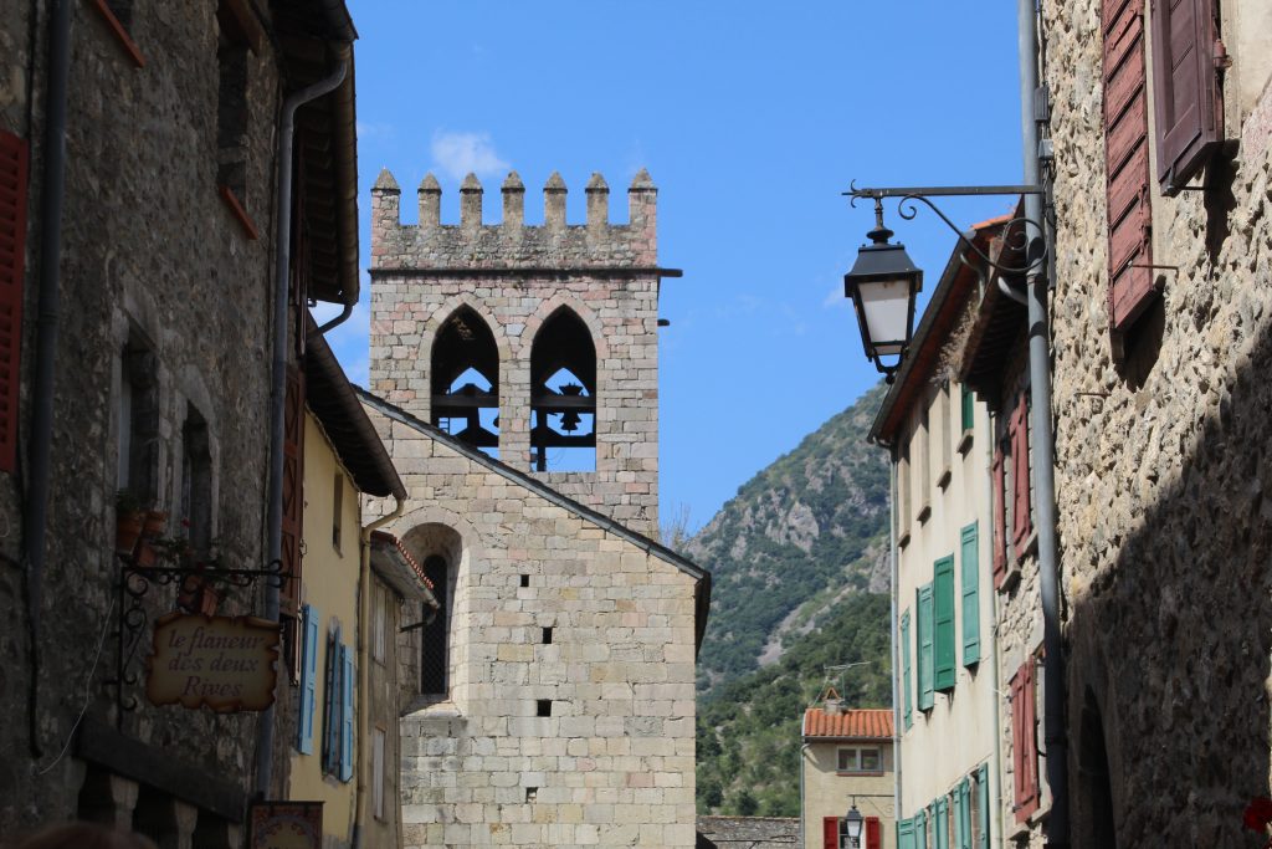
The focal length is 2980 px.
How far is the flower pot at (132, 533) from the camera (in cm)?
1200.7
